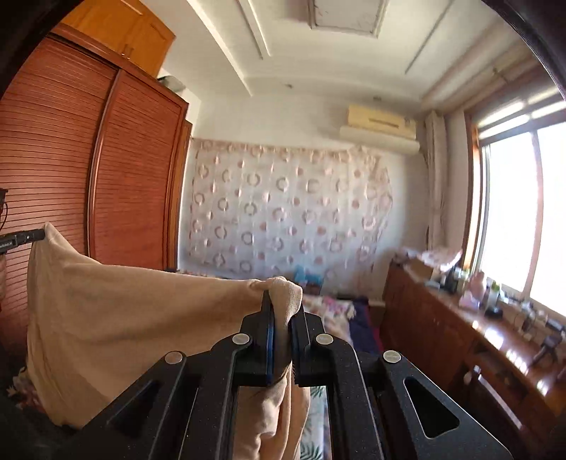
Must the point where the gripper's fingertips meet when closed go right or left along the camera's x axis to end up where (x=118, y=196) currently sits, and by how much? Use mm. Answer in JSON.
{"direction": "left", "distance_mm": 909}

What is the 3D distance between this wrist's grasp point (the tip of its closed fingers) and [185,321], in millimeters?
68

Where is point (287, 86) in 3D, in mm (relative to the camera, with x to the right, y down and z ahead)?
(62, -1674, 1943)

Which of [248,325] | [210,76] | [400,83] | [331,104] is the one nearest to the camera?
[248,325]

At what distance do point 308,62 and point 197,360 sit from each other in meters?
2.24

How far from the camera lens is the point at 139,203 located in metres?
1.15

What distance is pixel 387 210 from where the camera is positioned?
2098 millimetres

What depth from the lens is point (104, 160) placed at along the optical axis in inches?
31.31

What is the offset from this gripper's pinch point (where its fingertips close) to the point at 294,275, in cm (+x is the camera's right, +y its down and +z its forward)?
(13.5, 32.4, 218.8)

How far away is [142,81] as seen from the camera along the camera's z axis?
837 millimetres

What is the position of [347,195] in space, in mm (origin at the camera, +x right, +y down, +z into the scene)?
(676, -466, 2142)

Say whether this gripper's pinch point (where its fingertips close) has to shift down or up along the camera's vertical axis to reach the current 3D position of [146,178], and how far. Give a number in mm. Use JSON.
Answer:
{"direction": "up", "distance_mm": 436}

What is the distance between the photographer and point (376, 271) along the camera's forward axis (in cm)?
218.1

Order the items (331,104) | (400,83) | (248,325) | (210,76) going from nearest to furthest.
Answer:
1. (248,325)
2. (400,83)
3. (210,76)
4. (331,104)

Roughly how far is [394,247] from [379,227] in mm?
291

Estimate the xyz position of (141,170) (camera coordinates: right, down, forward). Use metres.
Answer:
(-0.864, -0.439, 1.103)

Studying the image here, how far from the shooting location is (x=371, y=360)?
2.57 inches

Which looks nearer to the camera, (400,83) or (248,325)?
(248,325)

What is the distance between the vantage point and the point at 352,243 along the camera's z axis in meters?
2.18

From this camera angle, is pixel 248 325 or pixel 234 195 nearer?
pixel 248 325

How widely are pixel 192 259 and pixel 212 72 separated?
6.966 ft

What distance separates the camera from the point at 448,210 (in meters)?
1.64

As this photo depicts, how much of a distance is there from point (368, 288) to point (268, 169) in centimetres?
166.5

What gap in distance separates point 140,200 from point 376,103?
8.045 ft

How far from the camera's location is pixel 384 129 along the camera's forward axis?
1.87 metres

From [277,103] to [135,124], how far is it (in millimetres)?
1705

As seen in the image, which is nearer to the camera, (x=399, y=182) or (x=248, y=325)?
(x=248, y=325)
